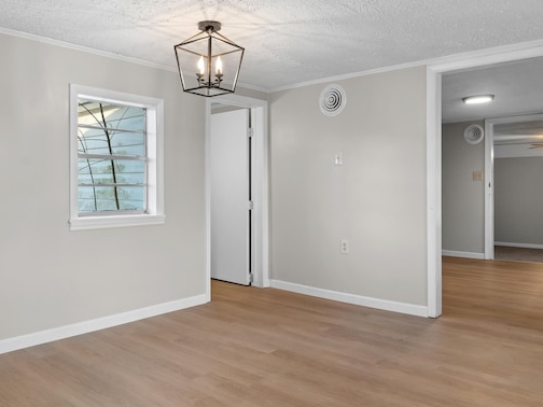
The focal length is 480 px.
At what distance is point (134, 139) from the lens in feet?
13.8

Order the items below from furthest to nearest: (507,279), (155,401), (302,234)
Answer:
(507,279), (302,234), (155,401)

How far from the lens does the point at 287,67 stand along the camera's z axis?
442 cm

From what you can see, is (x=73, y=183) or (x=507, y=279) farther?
(x=507, y=279)

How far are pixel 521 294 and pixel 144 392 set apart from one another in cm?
432

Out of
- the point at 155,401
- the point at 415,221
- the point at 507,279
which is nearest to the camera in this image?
the point at 155,401

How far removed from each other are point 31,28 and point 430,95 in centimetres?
322

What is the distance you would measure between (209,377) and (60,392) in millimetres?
843

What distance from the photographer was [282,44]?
12.2ft

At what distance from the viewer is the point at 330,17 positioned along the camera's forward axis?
3143 mm

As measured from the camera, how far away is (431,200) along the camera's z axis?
14.0 feet

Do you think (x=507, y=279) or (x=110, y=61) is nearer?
(x=110, y=61)

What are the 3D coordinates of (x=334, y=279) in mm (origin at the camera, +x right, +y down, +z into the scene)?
(640, 777, 4904)

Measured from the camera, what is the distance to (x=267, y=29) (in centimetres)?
333

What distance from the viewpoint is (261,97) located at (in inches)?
210

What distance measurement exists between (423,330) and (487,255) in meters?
4.65

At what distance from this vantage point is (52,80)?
348cm

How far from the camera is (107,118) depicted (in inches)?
162

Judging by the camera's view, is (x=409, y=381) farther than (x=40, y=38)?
No

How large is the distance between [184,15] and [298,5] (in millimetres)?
721

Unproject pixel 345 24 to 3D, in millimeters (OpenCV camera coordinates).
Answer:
(497, -1215, 3275)

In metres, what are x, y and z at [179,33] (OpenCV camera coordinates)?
(-0.66, -1.20, 3.36)

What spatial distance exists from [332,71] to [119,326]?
3.03 m
